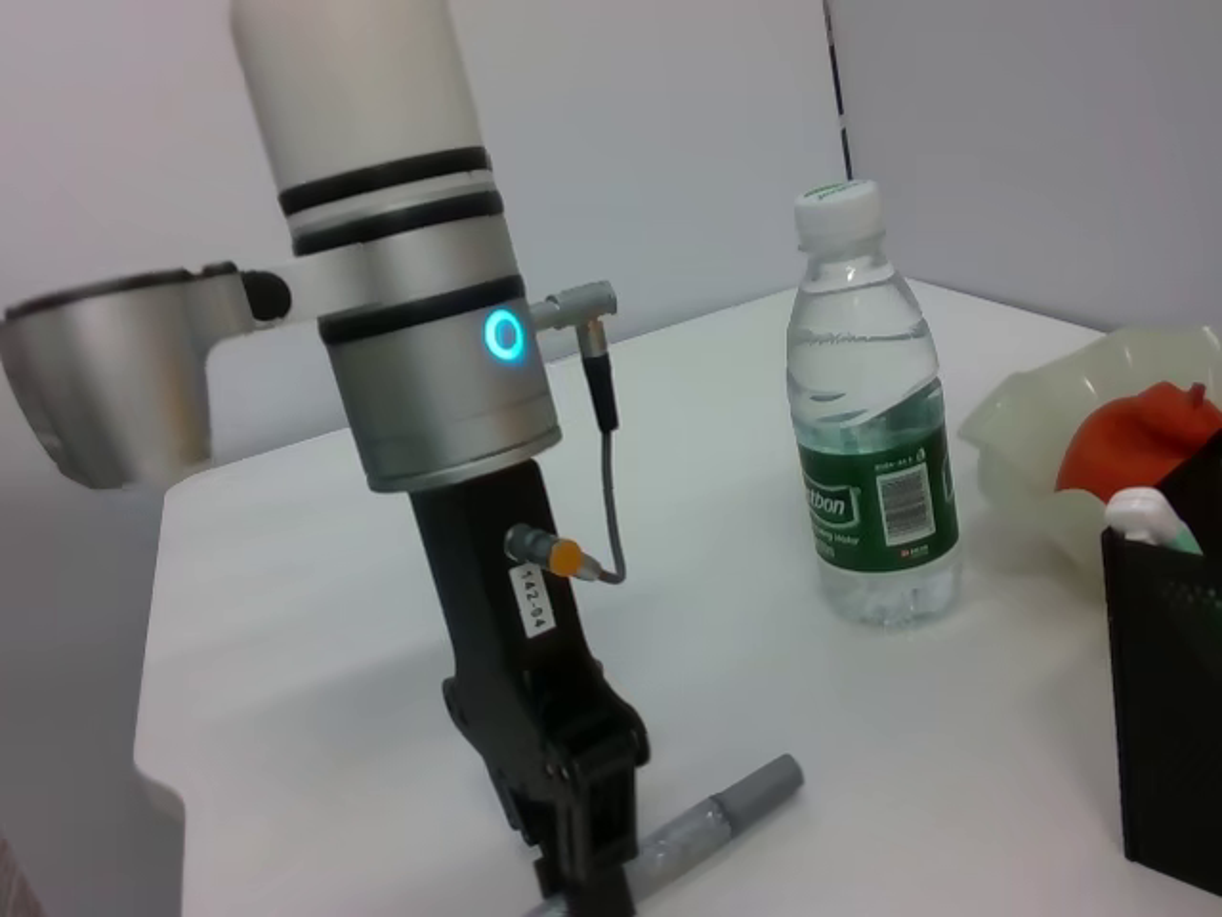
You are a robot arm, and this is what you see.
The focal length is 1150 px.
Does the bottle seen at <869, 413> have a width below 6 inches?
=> Yes.
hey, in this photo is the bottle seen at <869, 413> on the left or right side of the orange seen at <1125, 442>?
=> Left.
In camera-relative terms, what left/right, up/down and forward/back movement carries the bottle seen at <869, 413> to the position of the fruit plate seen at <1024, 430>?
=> Right by 3.5 inches, down by 0.2 inches, forward by 3.5 inches.
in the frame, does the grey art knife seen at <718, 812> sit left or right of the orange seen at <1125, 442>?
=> Left.
